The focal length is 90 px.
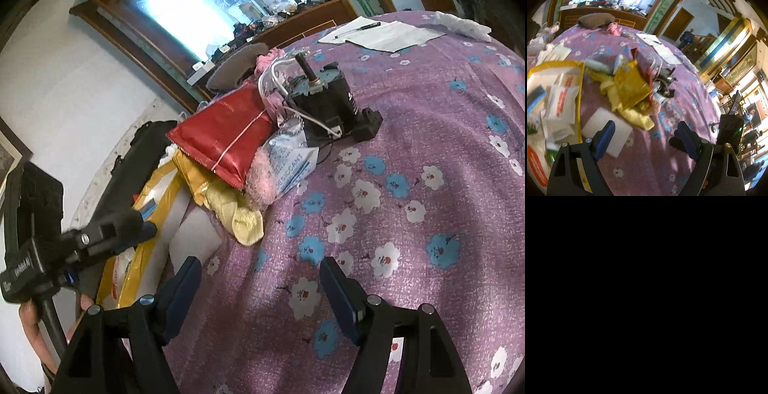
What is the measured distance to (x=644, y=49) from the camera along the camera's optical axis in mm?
408

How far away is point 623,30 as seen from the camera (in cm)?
43.2

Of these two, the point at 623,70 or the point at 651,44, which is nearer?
the point at 623,70

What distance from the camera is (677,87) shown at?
34.5 cm

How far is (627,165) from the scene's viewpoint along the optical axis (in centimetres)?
13.8

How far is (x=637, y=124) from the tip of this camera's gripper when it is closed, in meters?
0.063

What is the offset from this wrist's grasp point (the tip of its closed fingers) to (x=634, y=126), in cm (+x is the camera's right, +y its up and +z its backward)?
(-2.5, -2.4, -5.6)

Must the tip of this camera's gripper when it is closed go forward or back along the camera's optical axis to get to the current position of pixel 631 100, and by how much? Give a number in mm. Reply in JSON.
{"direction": "forward", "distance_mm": 29}

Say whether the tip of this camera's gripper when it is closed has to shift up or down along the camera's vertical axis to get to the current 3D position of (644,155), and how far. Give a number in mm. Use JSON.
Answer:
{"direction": "down", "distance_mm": 80}

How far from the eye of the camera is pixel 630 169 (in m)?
0.135

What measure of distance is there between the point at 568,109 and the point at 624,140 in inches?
4.68

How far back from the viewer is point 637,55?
0.648 ft

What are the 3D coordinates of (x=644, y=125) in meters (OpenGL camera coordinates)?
(-0.004, -0.058, -0.192)

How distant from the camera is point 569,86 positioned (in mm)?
147

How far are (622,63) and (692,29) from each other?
11.293 feet

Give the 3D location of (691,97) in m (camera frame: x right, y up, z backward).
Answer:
(0.194, 0.007, -0.363)

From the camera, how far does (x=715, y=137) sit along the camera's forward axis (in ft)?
0.973

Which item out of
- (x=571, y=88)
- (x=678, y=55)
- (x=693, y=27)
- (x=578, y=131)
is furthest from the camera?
(x=693, y=27)

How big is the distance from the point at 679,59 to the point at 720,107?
3.203m

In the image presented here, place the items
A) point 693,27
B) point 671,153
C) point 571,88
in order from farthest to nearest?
point 693,27 > point 671,153 > point 571,88

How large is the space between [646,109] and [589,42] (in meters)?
0.345

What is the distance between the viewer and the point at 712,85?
2065mm

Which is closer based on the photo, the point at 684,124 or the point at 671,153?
the point at 684,124

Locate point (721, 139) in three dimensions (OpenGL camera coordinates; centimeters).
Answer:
(16.4, -9.0, -13.9)

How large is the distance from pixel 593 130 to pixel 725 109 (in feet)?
12.954

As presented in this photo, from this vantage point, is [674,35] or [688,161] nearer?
[688,161]

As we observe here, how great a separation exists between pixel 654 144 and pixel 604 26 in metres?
0.620
